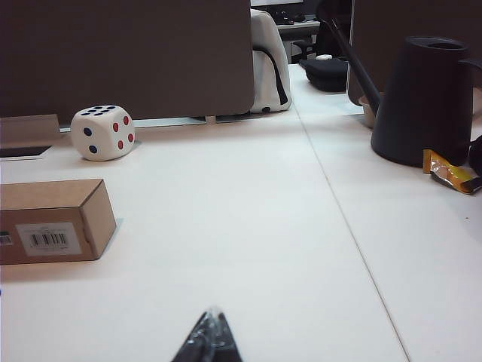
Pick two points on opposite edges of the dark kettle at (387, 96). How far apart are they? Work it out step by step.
True size ≈ 16.8 cm
Edge pixels: (372, 146), (406, 38)
Size in pixels = √((406 − 372)² + (146 − 38)²) = 113 px
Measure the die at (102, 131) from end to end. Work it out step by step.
True size ≈ 10.5 cm
Edge pixels: (98, 105), (107, 160)
Size in pixels = √((107 − 98)² + (160 − 105)²) = 56 px
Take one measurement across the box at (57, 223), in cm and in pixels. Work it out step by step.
True size ≈ 8.9 cm
Edge pixels: (55, 181), (59, 262)
Size in pixels = √((59 − 55)² + (262 − 181)²) = 81 px
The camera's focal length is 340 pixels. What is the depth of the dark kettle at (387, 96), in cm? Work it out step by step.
Depth = focal length × true size ÷ size in pixels = 340 × 16.8 ÷ 113 = 50.5 cm
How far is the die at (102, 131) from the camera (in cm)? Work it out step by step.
Depth = focal length × true size ÷ size in pixels = 340 × 10.5 ÷ 56 = 63.8 cm
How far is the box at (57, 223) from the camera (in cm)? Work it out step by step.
Depth = focal length × true size ÷ size in pixels = 340 × 8.9 ÷ 81 = 37.4 cm
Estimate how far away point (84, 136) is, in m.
0.591
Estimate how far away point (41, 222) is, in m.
0.347
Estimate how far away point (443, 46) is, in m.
0.494
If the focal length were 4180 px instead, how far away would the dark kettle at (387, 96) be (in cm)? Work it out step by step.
Depth = focal length × true size ÷ size in pixels = 4180 × 16.8 ÷ 113 = 621.5 cm
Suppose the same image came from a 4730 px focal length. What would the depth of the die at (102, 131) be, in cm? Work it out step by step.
Depth = focal length × true size ÷ size in pixels = 4730 × 10.5 ÷ 56 = 886.9 cm
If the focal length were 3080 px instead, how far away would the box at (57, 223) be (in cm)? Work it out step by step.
Depth = focal length × true size ÷ size in pixels = 3080 × 8.9 ÷ 81 = 338.4 cm
